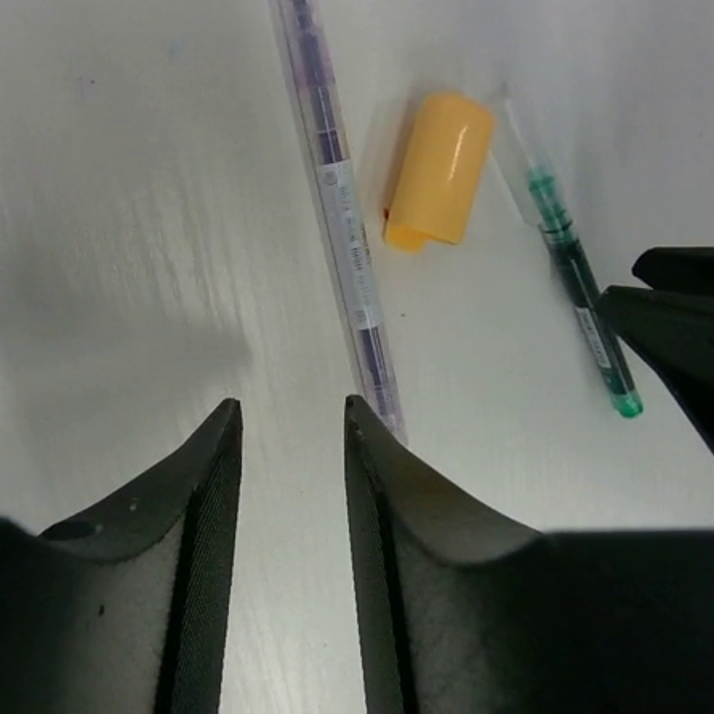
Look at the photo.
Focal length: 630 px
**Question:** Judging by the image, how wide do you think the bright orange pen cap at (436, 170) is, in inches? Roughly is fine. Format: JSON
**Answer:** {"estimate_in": 1}

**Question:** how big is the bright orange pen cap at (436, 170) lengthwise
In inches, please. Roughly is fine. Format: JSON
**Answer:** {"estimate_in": 2}

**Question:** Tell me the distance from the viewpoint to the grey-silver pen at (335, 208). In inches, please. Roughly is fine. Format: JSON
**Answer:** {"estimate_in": 7}

